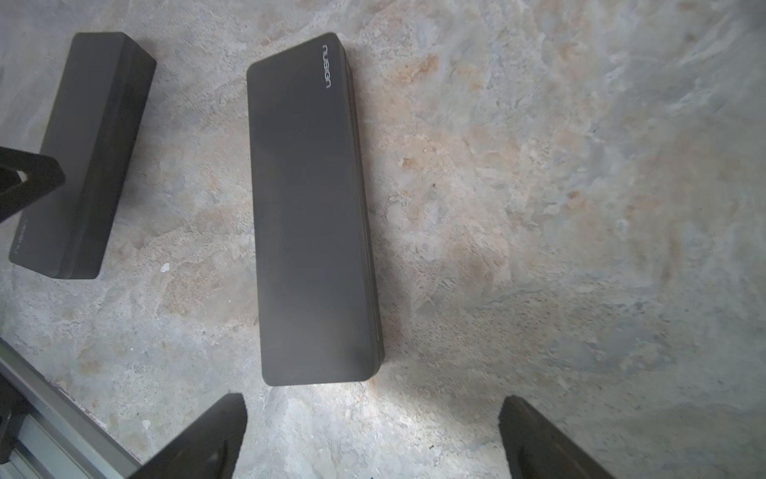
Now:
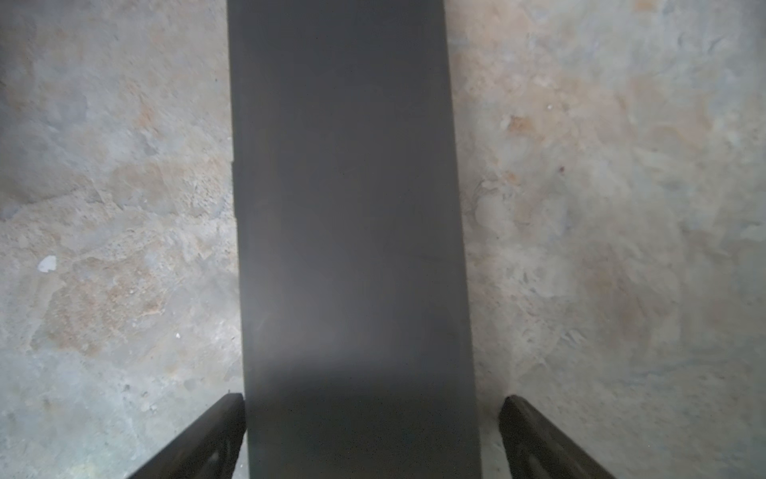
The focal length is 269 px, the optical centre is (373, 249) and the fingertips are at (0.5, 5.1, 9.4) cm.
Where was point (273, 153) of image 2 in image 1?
[274, 195]
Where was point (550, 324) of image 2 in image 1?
[432, 276]
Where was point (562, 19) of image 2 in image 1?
[429, 100]
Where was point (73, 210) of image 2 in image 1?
[178, 237]
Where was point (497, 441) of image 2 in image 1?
[405, 349]
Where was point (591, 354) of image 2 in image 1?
[457, 292]
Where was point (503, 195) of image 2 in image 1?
[401, 203]
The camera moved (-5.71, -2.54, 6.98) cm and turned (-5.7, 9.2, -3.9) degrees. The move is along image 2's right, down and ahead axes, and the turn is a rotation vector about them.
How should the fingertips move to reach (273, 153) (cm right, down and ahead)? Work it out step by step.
Same point in image 1: (274, 195)
Lens distortion: small
Without the rotation = (274, 195) rotated by (5.7, -9.2, 3.9) degrees = (223, 152)
Disparity in x = 223 − 273 = -50 px
Pixels from centre = 223 − 373 = -150 px
Depth = (focal length × move right − pixels from centre × move ahead) ÷ disparity = (269 × (-5.71) − (-150) × 6.98) ÷ (-50) = (-1535.99 − (-1047)) ÷ (-50) = -488.99 ÷ (-50) = 9.8 cm
Right of the camera ≈ -3.7 cm
Down from the camera ≈ -3.2 cm
Offset = (right, down, depth) − fingertips = (-3.7, -3.2, 9.8) − (0.5, 5.1, 9.4) = (-4.2, -8.3, 0.4) cm
Between the fingers? no
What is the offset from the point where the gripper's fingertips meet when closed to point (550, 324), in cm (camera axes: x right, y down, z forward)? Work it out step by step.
Same point in image 1: (432, 276)
Lens distortion: small
Without the rotation = (432, 276) rotated by (5.7, -9.2, 3.9) degrees = (387, 251)
Disparity in x = 387 − 550 = -163 px
Pixels from centre = 387 − 373 = 14 px
Depth = (focal length × move right − pixels from centre × move ahead) ÷ disparity = (269 × (-5.71) − 14 × 6.98) ÷ (-163) = (-1535.99 − 97.72) ÷ (-163) = -1633.71 ÷ (-163) = 10.0 cm
Right of the camera ≈ 6.6 cm
Down from the camera ≈ 2.6 cm
Offset = (right, down, depth) − fingertips = (6.6, 2.6, 10.0) − (0.5, 5.1, 9.4) = (6.1, -2.5, 0.6) cm
Between the fingers? no
